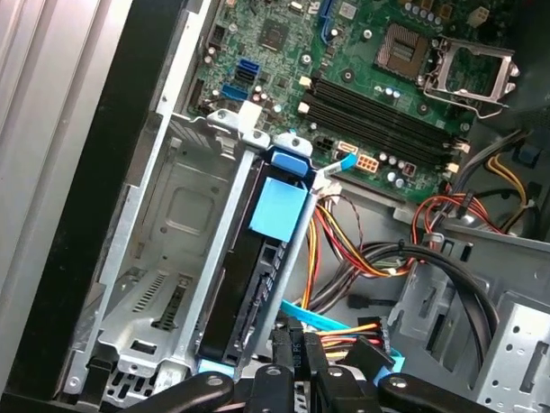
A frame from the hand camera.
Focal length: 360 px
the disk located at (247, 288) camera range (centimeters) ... 17
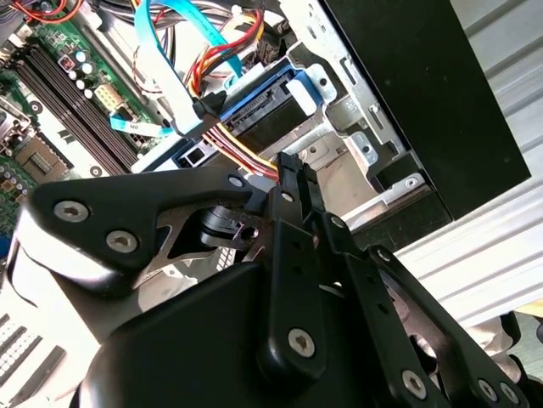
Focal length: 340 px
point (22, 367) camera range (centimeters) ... 33
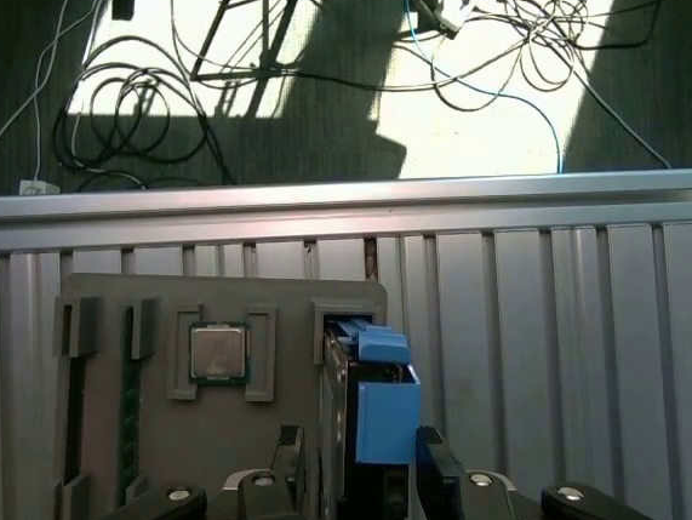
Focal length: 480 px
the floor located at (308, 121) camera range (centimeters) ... 120
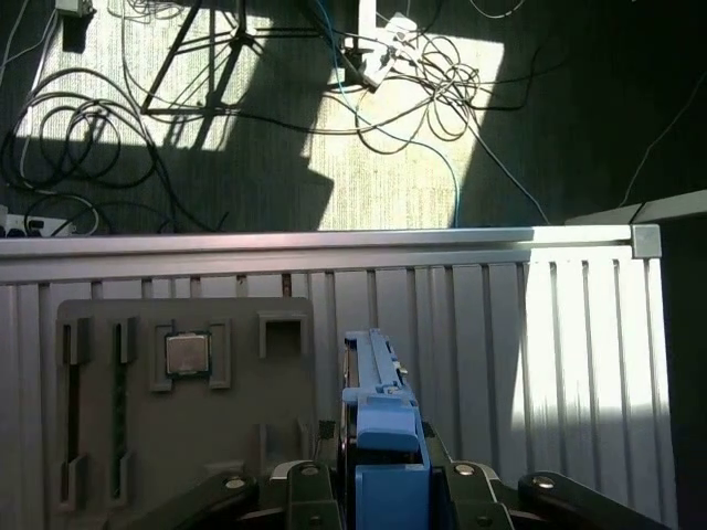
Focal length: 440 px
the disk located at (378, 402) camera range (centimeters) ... 13
